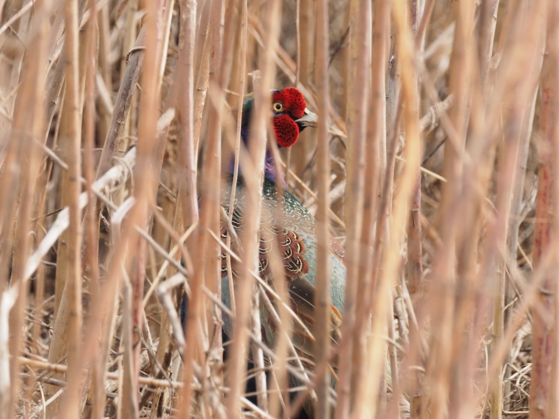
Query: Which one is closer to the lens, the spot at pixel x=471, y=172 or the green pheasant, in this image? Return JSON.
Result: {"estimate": "spot at pixel x=471, y=172"}
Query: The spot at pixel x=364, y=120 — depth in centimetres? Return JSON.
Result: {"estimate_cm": 57.1}
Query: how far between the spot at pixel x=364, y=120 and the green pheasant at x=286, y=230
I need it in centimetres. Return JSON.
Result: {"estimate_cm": 33.1}
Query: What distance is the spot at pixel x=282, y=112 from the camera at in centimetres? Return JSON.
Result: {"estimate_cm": 95.3}
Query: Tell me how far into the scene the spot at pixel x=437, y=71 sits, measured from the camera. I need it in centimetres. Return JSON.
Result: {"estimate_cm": 119.6}
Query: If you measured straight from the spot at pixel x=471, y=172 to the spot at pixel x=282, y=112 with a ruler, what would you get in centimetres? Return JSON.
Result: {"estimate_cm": 43.8}
